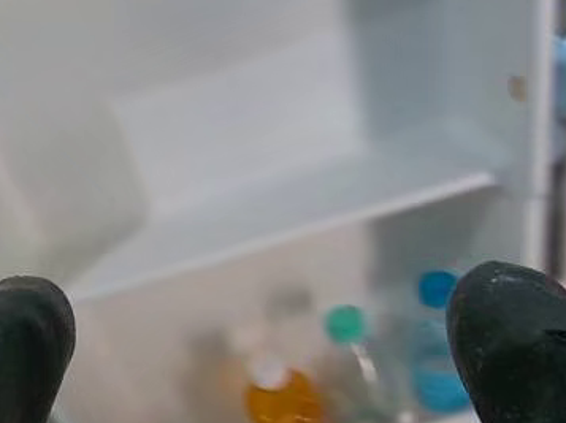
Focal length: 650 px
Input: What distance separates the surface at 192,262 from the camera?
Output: It's roughly 41.2 centimeters from the lens.
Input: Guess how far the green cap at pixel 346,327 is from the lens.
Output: I'd say 50.4 centimeters.
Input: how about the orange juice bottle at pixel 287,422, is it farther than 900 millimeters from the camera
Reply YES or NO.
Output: NO
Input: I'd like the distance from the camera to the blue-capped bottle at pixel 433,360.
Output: Approximately 53.9 centimeters.
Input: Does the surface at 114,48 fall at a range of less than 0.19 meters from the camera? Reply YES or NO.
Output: NO
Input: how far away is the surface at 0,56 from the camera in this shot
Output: Its depth is about 38.4 centimeters.
